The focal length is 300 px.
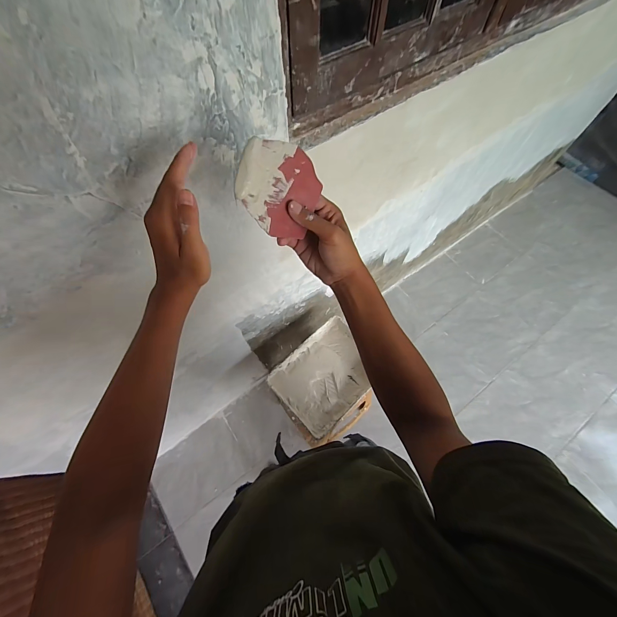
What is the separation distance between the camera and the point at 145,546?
1.227 metres

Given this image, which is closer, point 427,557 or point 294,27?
point 427,557

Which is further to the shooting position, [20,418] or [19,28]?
[20,418]

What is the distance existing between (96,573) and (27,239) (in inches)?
14.77

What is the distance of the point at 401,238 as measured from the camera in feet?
3.933

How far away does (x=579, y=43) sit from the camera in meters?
0.858

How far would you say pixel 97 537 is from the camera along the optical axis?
0.850 feet

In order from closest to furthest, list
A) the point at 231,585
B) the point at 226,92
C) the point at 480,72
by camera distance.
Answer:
the point at 231,585 → the point at 226,92 → the point at 480,72

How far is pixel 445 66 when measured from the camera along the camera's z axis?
0.630 metres

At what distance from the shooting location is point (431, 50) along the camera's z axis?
0.585 m

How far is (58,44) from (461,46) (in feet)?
2.349

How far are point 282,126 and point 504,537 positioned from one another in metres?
0.550

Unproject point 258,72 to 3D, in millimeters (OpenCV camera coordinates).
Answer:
(-66, -310, 392)

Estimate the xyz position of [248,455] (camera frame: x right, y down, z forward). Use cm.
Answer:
(-27.4, 67.2, 136.3)

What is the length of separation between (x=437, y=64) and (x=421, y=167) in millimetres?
256

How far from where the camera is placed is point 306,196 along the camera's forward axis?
1.166ft

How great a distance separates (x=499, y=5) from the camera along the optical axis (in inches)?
23.56

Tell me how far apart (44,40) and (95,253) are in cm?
25.6

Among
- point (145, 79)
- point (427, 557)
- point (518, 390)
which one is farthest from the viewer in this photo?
point (518, 390)

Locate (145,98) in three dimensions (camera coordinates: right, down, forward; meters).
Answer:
(-0.185, -0.238, 0.339)

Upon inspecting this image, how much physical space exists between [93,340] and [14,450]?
0.335 metres

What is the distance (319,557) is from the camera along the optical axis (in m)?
0.259

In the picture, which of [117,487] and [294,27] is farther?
[294,27]
